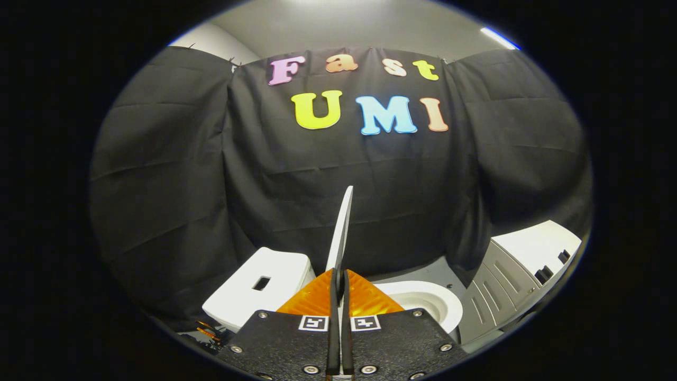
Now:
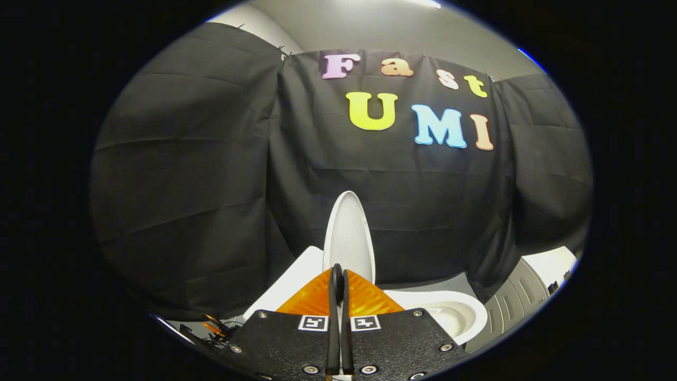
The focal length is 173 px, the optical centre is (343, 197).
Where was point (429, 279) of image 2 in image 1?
[406, 267]
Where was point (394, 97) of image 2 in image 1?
[339, 93]
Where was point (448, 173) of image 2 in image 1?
[402, 160]
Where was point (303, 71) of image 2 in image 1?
[251, 81]
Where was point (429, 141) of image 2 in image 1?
[376, 130]
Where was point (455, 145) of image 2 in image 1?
[405, 131]
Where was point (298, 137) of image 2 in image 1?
[249, 146]
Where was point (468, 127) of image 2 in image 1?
[418, 111]
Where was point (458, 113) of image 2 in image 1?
[405, 99]
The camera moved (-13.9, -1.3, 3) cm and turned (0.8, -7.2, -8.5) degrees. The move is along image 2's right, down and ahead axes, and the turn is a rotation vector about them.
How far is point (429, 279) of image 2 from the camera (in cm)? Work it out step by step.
Match in image 1: (406, 267)
Lens distortion: too large to triangulate
Estimated depth ~ 112.0 cm
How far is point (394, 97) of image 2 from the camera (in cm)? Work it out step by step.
Match in image 1: (339, 93)
Lens distortion: too large to triangulate
Estimated depth ~ 96.0 cm
